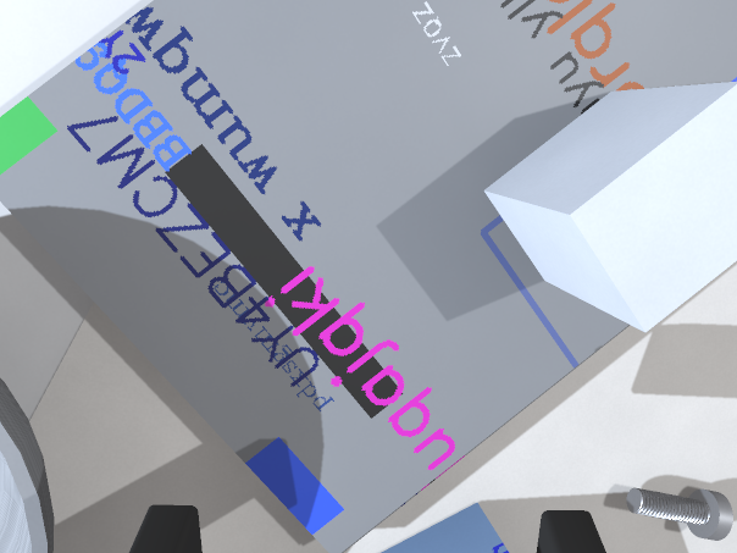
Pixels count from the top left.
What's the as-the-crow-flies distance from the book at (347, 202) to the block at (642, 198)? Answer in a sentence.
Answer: The vector from the book at (347, 202) to the block at (642, 198) has a length of 0.070m.
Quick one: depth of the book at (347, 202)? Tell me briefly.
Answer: The book at (347, 202) sits 0.173m from the camera.
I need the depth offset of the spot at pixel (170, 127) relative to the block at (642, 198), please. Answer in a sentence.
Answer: Seen from the camera, the spot at pixel (170, 127) lies further off than the block at (642, 198) by about 0.027m.
